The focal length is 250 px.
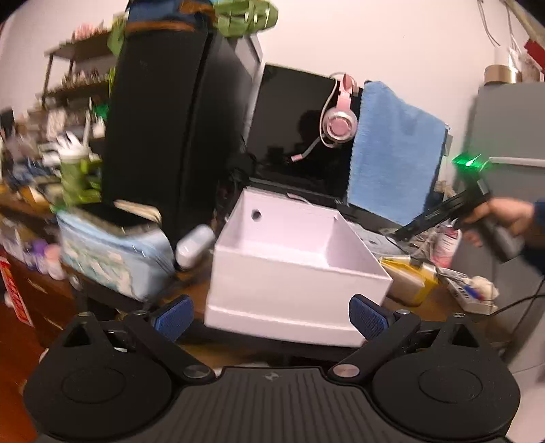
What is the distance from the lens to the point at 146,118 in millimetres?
343

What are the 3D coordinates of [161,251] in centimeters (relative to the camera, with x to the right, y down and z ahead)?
(-14.4, 1.7, 30.9)

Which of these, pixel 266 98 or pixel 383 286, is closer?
pixel 383 286

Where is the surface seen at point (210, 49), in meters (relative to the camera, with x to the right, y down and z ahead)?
(-0.097, -0.294, 0.306)

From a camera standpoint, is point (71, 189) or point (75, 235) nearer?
point (75, 235)

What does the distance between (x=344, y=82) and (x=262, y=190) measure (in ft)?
1.170

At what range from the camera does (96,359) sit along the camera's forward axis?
5.5cm

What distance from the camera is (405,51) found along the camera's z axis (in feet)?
2.018

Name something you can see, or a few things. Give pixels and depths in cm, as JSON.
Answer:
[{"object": "white paper shopping bag", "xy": [296, 273], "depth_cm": 26.6}, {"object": "blue towel", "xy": [395, 153], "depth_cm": 63.2}, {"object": "wooden desk", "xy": [439, 303], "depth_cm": 46.6}, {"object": "tissue pack", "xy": [112, 252], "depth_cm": 28.1}, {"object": "dark monitor", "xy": [293, 130], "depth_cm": 63.0}]

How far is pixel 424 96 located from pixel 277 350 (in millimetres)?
911

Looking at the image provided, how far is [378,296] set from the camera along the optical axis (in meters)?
0.279

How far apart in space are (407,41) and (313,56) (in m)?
0.368

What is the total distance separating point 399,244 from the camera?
0.705 metres

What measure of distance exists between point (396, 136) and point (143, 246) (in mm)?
669

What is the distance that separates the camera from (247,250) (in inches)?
19.88

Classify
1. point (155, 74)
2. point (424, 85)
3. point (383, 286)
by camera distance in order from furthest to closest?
point (424, 85), point (155, 74), point (383, 286)

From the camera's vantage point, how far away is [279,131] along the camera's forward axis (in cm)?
63.4

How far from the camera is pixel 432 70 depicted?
2.060 feet
